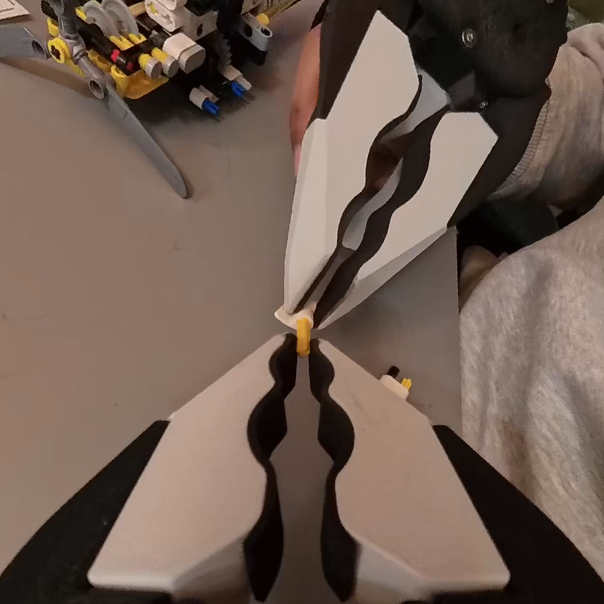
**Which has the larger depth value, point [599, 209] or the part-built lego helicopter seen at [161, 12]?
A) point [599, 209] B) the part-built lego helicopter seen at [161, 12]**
A) point [599, 209]

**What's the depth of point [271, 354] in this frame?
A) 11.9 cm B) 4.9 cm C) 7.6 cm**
A) 11.9 cm

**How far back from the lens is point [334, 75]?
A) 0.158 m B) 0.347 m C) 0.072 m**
A) 0.158 m

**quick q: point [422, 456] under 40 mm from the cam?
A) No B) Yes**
A) No

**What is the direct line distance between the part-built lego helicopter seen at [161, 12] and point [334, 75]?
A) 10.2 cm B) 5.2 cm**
A) 10.2 cm

